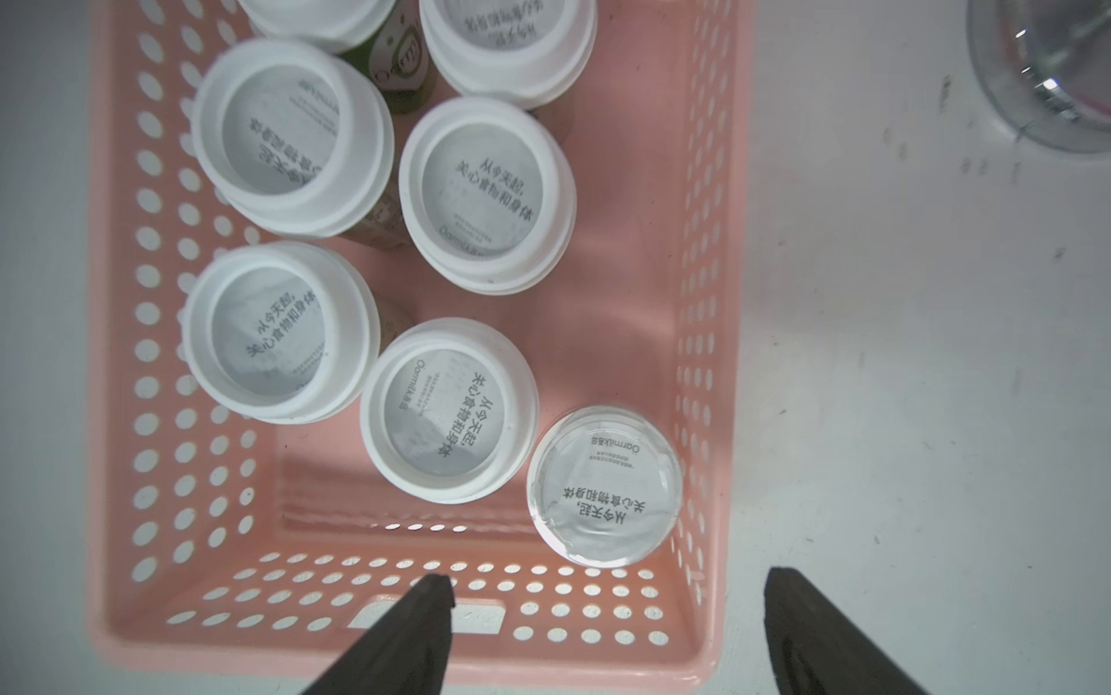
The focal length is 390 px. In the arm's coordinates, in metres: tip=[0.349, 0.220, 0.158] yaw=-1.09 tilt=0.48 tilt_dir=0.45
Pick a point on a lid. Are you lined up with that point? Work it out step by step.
Lid: at (603, 469)
Going straight down, the gripper lands at: (590, 489)
Gap right in the picture ≈ 0.006 m
Gap up in the picture ≈ 0.008 m
Picture right, in the arm's axes = (cos(yaw), sin(yaw)) = (cos(-1.09), sin(-1.09)) = (0.462, -0.887)
Picture up, in the arm's axes = (-sin(yaw), cos(yaw)) = (0.887, 0.462)
Move = gap right · picture right + gap up · picture up = 0.006 · (0.462, -0.887) + 0.008 · (0.887, 0.462) = (0.010, -0.002) m
New position = tip + move = (0.349, 0.220) + (0.010, -0.002) = (0.359, 0.218) m
Distance to move = √(0.010² + (-0.002)²) = 0.010 m
Lined up (within 0.02 m)? 0.010 < 0.02, so yes
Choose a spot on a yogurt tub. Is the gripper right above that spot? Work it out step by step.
Yogurt tub: at (449, 416)
Going straight down, the gripper lands at: (590, 489)
Gap right in the picture ≈ -0.059 m
Gap up in the picture ≈ 0.031 m
Picture right, in the arm's axes = (cos(yaw), sin(yaw)) = (cos(-1.09), sin(-1.09)) = (0.462, -0.887)
Picture up, in the arm's axes = (-sin(yaw), cos(yaw)) = (0.887, 0.462)
Move = gap right · picture right + gap up · picture up = -0.059 · (0.462, -0.887) + 0.031 · (0.887, 0.462) = (0.000, 0.067) m
New position = tip + move = (0.349, 0.220) + (0.000, 0.067) = (0.349, 0.287) m
Distance to move = √(0.000² + 0.067²) = 0.067 m
Lined up (within 0.02 m)? 0.067 ≥ 0.02, so no
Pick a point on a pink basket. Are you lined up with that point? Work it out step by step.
Pink basket: at (256, 539)
Going straight down, the gripper lands at: (590, 489)
Gap right in the picture ≈ -0.190 m
Gap up in the picture ≈ -0.043 m
Picture right, in the arm's axes = (cos(yaw), sin(yaw)) = (cos(-1.09), sin(-1.09)) = (0.462, -0.887)
Picture up, in the arm's axes = (-sin(yaw), cos(yaw)) = (0.887, 0.462)
Move = gap right · picture right + gap up · picture up = -0.190 · (0.462, -0.887) + (-0.043) · (0.887, 0.462) = (-0.126, 0.149) m
New position = tip + move = (0.349, 0.220) + (-0.126, 0.149) = (0.223, 0.369) m
Distance to move = √((-0.126)² + 0.149²) = 0.195 m
Lined up (within 0.02 m)? 0.195 ≥ 0.02, so no
